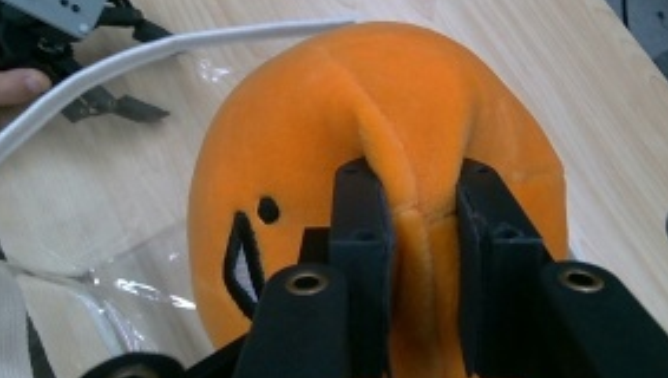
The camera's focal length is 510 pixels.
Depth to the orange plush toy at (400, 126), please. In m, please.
0.096 m.
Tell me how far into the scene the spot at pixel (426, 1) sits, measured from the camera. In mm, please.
494 mm.
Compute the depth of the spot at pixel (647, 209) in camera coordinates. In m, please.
0.454 m.
